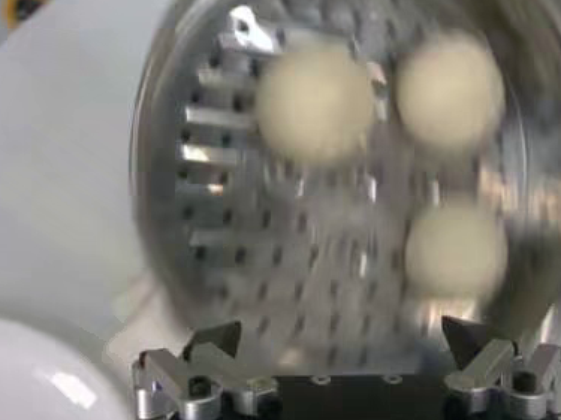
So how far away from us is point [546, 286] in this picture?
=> 32.4 cm
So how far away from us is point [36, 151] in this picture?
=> 41.7 cm
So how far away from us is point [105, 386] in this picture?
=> 41.0 cm
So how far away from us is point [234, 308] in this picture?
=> 31.1 cm
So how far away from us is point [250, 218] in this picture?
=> 31.2 cm
